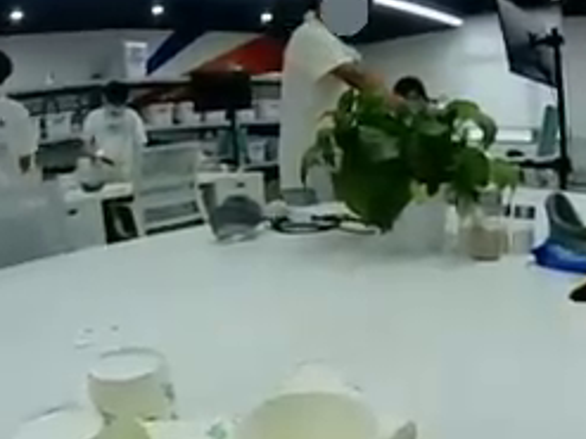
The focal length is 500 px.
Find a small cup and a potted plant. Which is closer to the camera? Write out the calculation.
Small cup: at (126, 378), depth ≈ 30.3 cm
Potted plant: at (390, 155), depth ≈ 78.7 cm
Depths: 30.3 < 78.7
Closer to the camera: small cup
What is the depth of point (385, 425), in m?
0.29
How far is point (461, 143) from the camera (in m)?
0.80
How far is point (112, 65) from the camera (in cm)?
513.9
